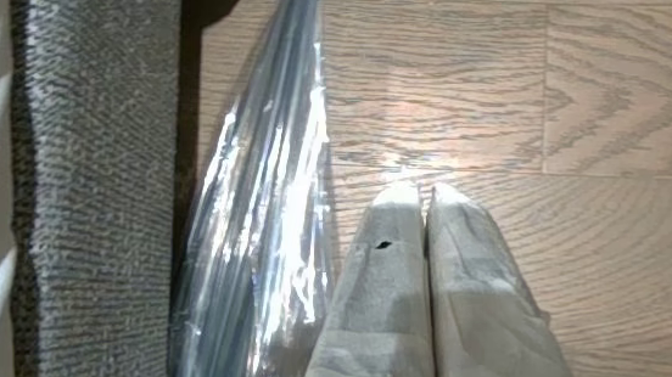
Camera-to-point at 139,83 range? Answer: 417 mm
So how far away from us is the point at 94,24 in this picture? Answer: 346 mm
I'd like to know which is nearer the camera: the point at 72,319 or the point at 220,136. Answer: the point at 72,319
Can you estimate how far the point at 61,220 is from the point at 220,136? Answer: 296 mm
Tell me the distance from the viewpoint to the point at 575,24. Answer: 630 mm
